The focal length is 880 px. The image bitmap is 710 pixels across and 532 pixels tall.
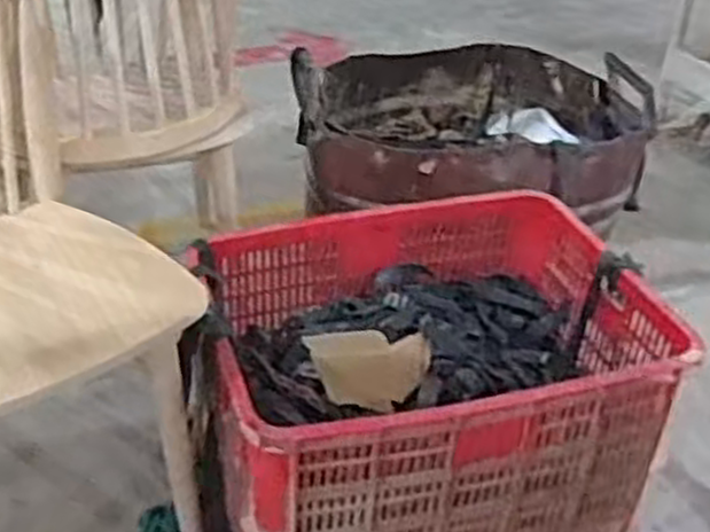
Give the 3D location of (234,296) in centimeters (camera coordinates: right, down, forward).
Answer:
(-19.2, 4.8, 140.5)

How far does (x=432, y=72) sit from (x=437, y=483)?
3.359 ft

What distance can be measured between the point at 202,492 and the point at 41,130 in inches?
22.82

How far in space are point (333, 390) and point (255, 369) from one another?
112 mm

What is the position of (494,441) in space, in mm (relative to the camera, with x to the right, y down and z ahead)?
(167, 213, 1135)

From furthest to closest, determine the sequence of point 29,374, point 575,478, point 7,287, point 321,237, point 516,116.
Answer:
point 516,116, point 321,237, point 575,478, point 7,287, point 29,374

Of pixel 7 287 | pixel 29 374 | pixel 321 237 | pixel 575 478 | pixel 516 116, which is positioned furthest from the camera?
pixel 516 116

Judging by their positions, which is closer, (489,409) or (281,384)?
(489,409)

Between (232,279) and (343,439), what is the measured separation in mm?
434

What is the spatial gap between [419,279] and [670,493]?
0.496 m

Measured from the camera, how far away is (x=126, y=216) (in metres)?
2.001

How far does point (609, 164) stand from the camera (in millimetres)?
1570

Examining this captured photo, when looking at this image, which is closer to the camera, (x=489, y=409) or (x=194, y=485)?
(x=489, y=409)

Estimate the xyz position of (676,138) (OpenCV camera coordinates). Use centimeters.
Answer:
(81.6, -33.4, 239.2)

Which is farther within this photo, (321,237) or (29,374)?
(321,237)

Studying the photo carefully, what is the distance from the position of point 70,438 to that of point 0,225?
16.85 inches

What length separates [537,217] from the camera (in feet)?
4.887

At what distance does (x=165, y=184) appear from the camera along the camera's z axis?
207.1 cm

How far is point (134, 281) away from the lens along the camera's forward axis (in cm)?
106.1

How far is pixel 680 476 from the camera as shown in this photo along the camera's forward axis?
4.946 ft

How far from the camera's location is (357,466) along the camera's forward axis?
1.087 m

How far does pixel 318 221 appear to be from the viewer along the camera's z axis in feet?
4.540

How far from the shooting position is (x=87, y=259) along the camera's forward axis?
3.640 ft
